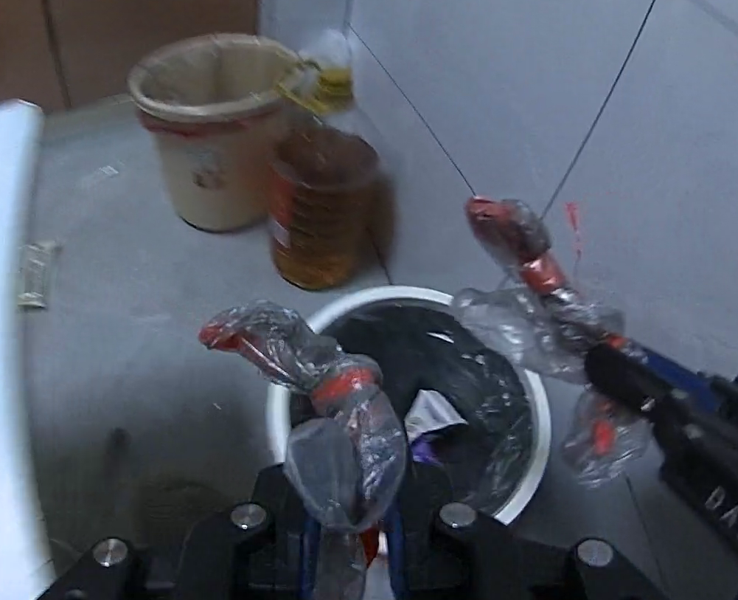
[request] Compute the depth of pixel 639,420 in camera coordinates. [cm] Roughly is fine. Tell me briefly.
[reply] Maybe 16cm.
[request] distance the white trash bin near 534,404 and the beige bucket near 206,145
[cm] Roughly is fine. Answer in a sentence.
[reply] I'd say 54cm.
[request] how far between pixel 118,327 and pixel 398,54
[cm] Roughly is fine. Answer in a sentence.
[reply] It comes to 60cm.
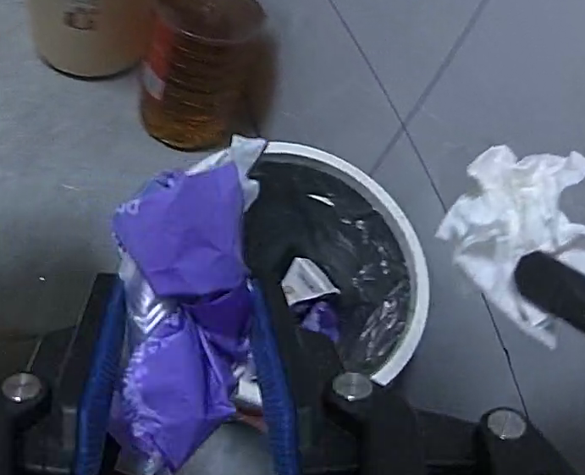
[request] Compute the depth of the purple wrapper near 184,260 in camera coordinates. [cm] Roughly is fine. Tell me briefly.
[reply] Maybe 11cm.
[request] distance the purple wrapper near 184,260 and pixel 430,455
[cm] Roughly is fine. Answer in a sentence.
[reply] I'd say 6cm.
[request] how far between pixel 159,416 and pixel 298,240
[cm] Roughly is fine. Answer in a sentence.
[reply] It comes to 47cm.
